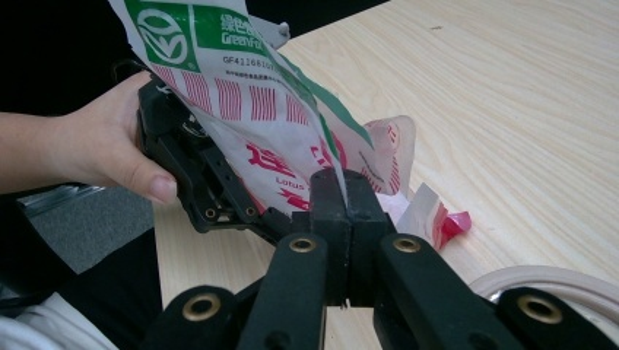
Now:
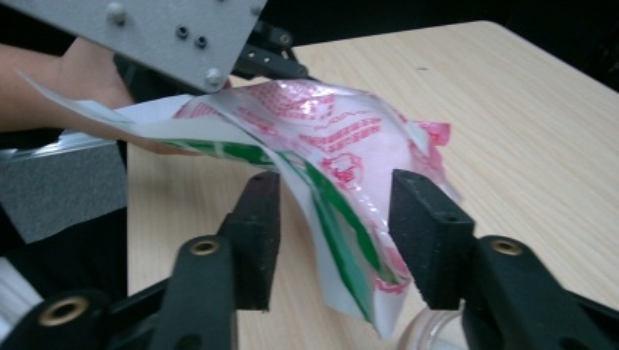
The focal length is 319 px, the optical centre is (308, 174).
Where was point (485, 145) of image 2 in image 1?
[521, 95]
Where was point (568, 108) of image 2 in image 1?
out of view
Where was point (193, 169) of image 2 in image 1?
hidden
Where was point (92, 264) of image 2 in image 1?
[135, 288]
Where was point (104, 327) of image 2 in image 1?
on the gripper
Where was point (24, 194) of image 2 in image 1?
[89, 229]
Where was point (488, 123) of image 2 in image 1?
[521, 70]
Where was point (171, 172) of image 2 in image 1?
hidden
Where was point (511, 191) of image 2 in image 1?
[561, 142]
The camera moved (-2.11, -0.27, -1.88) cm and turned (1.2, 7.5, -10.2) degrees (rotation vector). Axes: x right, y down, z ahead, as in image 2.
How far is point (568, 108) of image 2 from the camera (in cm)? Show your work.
Same point in image 1: out of view, so can't triangulate
Depth by eye: about 39.1 cm
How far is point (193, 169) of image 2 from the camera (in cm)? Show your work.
Same point in image 1: hidden, so can't triangulate
Depth by eye: about 30.3 cm
